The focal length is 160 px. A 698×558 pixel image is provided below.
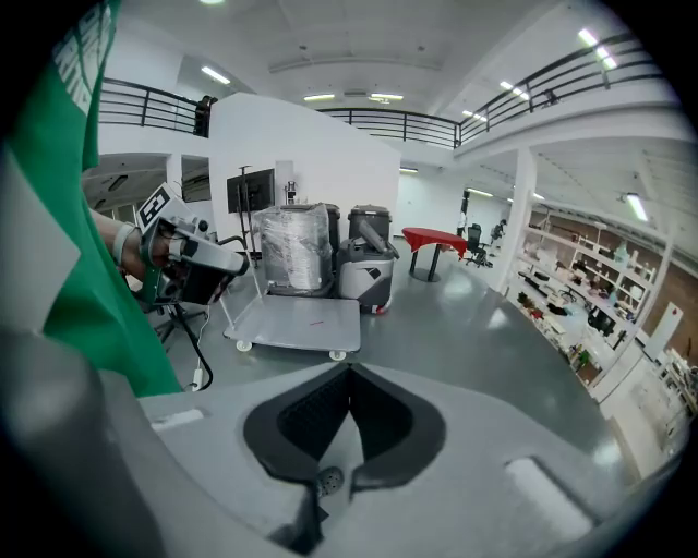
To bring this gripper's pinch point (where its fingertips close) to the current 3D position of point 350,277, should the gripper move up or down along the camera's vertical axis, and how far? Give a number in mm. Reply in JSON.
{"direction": "up", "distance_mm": 116}

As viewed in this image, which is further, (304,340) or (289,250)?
(289,250)

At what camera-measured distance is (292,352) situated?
124.4cm

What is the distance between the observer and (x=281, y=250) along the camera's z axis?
1.520m

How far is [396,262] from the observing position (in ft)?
10.578

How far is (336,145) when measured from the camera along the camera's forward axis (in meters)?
2.312

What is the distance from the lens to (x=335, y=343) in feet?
3.713

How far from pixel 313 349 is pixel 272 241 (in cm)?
108.0

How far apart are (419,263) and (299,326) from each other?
279.4 centimetres

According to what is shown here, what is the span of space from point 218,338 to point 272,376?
2.403 feet

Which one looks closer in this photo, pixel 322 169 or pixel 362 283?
pixel 362 283

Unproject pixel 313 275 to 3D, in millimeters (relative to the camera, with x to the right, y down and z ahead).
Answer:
(-364, -89, 1637)

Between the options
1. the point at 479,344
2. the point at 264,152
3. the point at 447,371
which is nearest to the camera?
the point at 447,371

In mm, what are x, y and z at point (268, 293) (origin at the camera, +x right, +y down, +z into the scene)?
(-936, 112, 1805)

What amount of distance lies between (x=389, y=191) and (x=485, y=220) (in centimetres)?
576.3

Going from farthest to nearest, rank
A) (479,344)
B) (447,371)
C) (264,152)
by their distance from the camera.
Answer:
(264,152), (479,344), (447,371)

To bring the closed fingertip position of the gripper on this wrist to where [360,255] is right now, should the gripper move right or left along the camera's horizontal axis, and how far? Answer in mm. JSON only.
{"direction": "right", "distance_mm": 101}

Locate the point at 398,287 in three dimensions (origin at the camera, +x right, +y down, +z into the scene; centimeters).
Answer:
(69.8, 4.5, 231.5)

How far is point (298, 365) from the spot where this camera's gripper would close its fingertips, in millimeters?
1233

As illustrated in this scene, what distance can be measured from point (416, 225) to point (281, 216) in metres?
4.983

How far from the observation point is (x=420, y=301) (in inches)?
79.09

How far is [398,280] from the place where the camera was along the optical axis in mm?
2492

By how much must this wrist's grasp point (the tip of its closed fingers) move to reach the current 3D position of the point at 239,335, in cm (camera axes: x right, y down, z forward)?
(-84.6, 34.2, 100.8)

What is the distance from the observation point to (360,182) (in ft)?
8.432

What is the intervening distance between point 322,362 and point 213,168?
14.347 ft

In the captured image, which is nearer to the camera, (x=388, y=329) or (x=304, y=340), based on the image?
(x=304, y=340)

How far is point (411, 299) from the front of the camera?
204.1 cm
